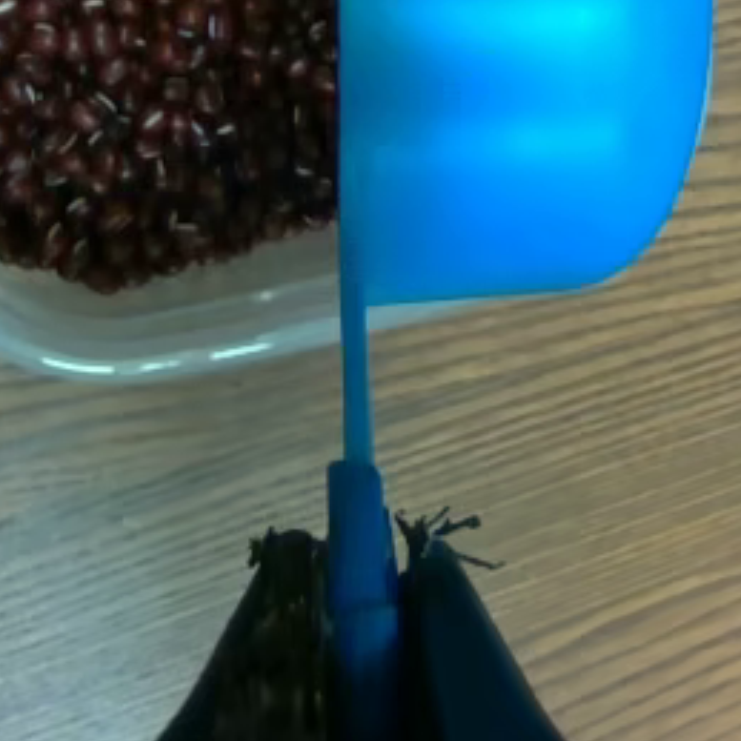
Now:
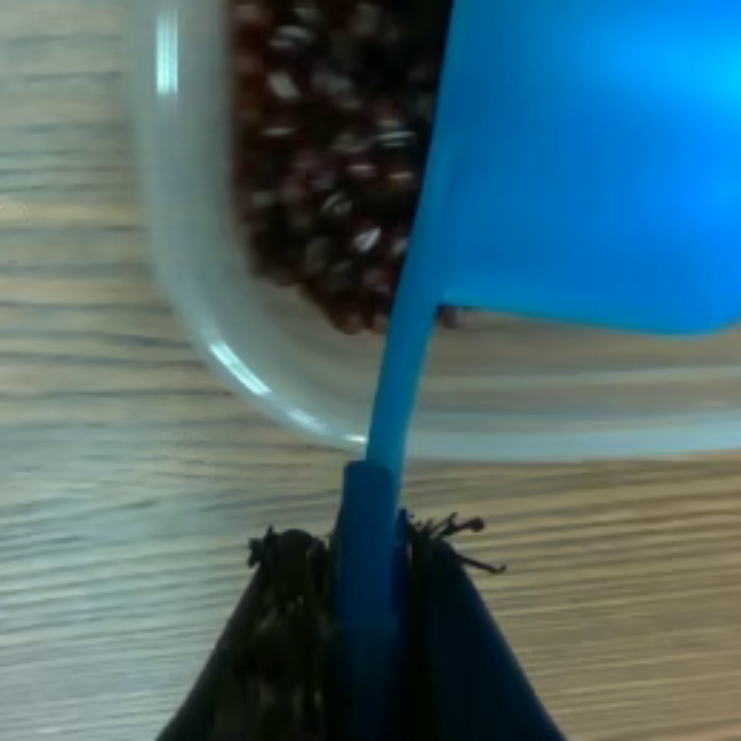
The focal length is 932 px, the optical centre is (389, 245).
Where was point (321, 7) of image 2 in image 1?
[2, 32]
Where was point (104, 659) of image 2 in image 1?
[2, 681]
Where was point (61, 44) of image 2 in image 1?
out of view
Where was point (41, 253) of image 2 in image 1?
out of view
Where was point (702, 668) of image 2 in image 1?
[561, 562]
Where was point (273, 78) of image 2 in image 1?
out of view
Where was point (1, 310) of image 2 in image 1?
out of view
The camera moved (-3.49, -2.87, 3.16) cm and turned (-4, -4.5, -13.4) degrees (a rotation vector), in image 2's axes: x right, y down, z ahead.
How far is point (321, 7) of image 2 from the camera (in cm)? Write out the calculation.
Same point in image 1: (2, 32)
Lens distortion: small
With the camera's turn undone = (2, 32) rotated by (4, 4.5, 13.4) degrees = (144, -106)
Disparity in x = 144 - 321 = -177 px
Pixels from centre = 144 - 389 = -245 px
Depth = (focal length * move right - pixels from centre * move ahead) / disparity = (932 * (-3.49) - (-245) * 3.16) / (-177) = (-3252.68 - (-774.2)) / (-177) = -2478.48 / (-177) = 14.0 cm
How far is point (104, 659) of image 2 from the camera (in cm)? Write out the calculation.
Same point in image 1: (2, 681)
Lens distortion: small
With the camera's turn undone = (2, 681) rotated by (4, 4.5, 13.4) degrees = (16, 506)
Disparity in y = 506 - 659 = -153 px
Pixels from centre = 506 - 245 = 261 px
Depth = (focal length * move down - pixels from centre * move ahead) / disparity = (932 * (-2.87) - 261 * 3.16) / (-153) = (-2674.84 - 824.76) / (-153) = -3499.6 / (-153) = 22.9 cm
